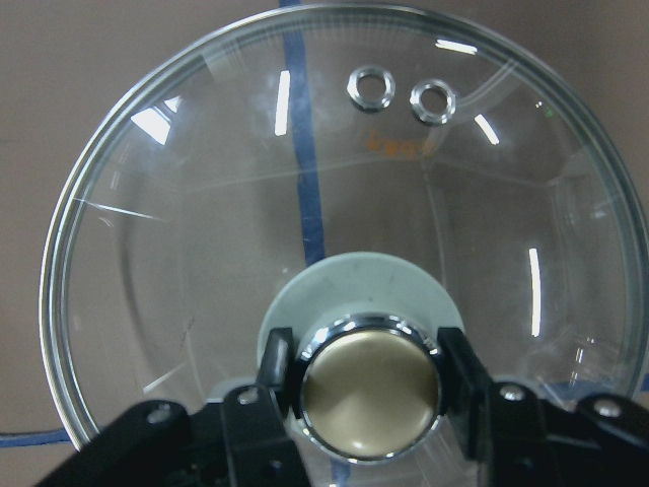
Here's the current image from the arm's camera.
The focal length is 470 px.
(1) distance from camera to pixel 126,334? Tell me briefly.
Solution: From the lens, pixel 126,334 is about 25.3 centimetres away.
(2) distance from camera to pixel 617,17? Tell me briefly.
Solution: From the lens, pixel 617,17 is about 23.6 centimetres away.
(3) distance from camera to pixel 465,209? Tell me briefly.
Solution: From the lens, pixel 465,209 is about 24.9 centimetres away.
(4) distance from camera to pixel 251,28? Tell me briefly.
Solution: From the lens, pixel 251,28 is about 18.6 centimetres away.
(5) distance from camera to pixel 497,239? Tell me briefly.
Solution: From the lens, pixel 497,239 is about 24.8 centimetres away.
(6) distance from camera to pixel 24,427? Tell me briefly.
Solution: From the lens, pixel 24,427 is about 26.5 centimetres away.
(7) Distance of pixel 256,423 from the lens? Tell me briefly.
Solution: The depth at pixel 256,423 is 10.0 centimetres.
